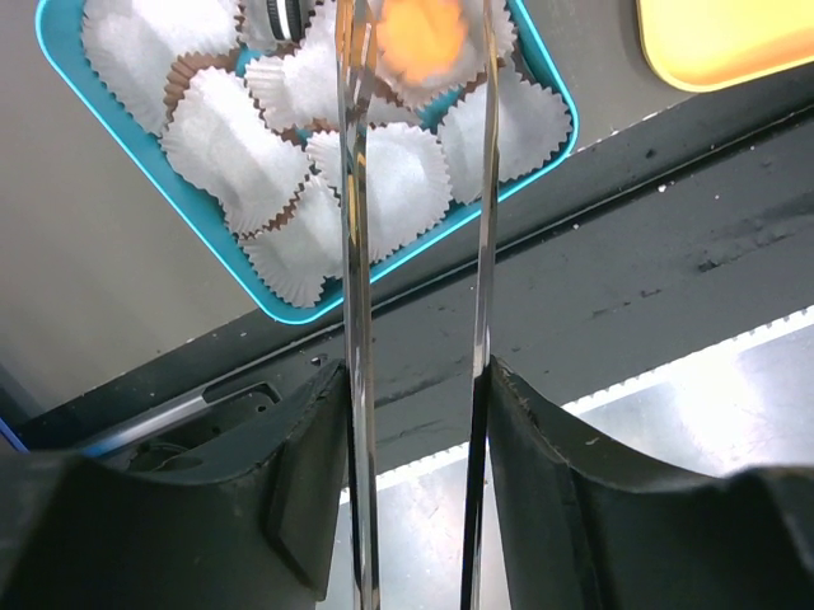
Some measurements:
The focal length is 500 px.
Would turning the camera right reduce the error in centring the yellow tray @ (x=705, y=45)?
Yes.
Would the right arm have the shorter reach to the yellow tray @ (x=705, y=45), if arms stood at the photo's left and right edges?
Yes.
